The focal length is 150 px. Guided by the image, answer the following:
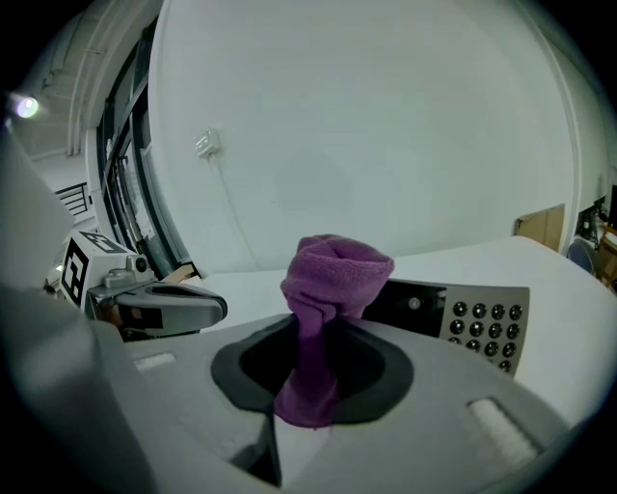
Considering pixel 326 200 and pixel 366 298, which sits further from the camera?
pixel 326 200

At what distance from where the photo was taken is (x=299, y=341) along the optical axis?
0.095m

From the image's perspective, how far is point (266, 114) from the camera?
0.345 meters

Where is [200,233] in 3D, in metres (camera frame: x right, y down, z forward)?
(-0.496, -0.045, 0.563)

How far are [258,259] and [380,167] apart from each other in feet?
1.679

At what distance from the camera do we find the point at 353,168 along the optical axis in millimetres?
367

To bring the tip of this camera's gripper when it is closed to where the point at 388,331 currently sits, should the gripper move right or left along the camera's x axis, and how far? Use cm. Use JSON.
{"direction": "right", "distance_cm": 5.1}

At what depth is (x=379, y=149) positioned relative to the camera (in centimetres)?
33.2

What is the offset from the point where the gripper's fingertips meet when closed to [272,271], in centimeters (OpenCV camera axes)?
(-11.6, 3.6, 35.1)

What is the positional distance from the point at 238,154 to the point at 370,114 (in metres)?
0.418

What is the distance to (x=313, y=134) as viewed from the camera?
350mm

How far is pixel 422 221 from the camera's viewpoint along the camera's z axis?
0.379 meters

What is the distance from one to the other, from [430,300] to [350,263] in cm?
6.6

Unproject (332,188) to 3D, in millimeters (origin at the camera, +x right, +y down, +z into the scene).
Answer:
(62, -159, 399)

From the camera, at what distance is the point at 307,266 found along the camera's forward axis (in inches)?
3.97

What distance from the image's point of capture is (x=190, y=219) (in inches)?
21.45

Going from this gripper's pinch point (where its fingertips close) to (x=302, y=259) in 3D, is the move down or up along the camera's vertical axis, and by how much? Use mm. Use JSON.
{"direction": "up", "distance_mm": 42}

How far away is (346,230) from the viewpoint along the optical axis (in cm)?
43.8

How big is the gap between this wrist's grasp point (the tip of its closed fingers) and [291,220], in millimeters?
379

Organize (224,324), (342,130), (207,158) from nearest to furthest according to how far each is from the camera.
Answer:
(224,324), (342,130), (207,158)

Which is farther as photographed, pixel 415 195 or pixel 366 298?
pixel 415 195

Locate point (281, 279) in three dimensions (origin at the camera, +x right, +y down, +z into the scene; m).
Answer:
(-0.082, 0.098, 0.393)

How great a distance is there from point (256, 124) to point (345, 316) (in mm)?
533

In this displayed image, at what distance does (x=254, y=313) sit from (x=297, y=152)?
43.1 centimetres

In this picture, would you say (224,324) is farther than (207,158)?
No

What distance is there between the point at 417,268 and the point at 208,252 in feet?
2.504

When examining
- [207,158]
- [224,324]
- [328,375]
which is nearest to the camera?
[328,375]
